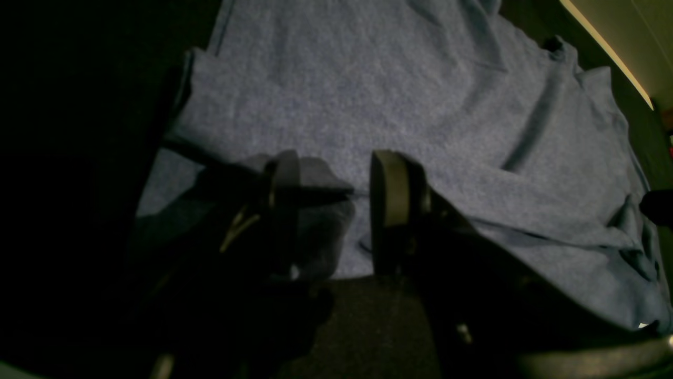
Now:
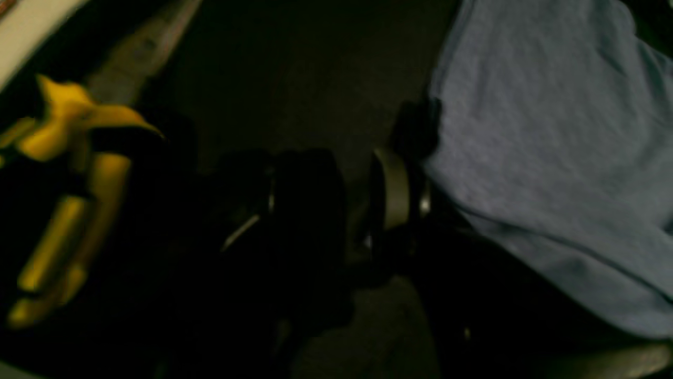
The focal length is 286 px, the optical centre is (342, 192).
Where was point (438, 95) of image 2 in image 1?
[215, 56]
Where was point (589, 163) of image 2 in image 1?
[415, 115]
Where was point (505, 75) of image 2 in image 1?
[308, 31]
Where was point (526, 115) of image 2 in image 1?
[339, 73]
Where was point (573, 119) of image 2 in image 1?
[392, 73]
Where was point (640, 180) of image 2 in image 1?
[465, 125]
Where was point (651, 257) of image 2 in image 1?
[481, 195]
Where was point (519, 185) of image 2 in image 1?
[333, 149]
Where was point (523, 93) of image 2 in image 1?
[332, 50]
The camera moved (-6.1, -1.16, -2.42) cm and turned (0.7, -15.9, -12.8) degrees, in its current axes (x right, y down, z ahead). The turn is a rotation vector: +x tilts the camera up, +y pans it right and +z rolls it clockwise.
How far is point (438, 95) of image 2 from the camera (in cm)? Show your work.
Match in image 1: (215, 56)
Lens distortion: small
With the camera's turn undone = (215, 56) rotated by (-0.7, 15.9, 12.8) degrees = (331, 54)
Shift in x = 331 - 438 = -107 px
Pixels from centre = 331 - 342 = -11 px
Depth = (focal length × move right - pixels from centre × move ahead) / shift = (286 × (-6.1) - (-11) × (-2.42)) / (-107) = (-1744.6 - 26.62) / (-107) = -1771.22 / (-107) = 16.6 cm
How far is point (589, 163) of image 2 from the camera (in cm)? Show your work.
Match in image 1: (415, 115)
Lens distortion: small
With the camera's turn undone = (415, 115) rotated by (-0.7, 15.9, 12.8) degrees = (525, 139)
Shift in x = 525 - 589 = -64 px
Pixels from centre = 525 - 342 = 183 px
Depth = (focal length × move right - pixels from centre × move ahead) / shift = (286 × (-6.1) - 183 × (-2.42)) / (-64) = (-1744.6 - (-442.86)) / (-64) = -1301.74 / (-64) = 20.3 cm
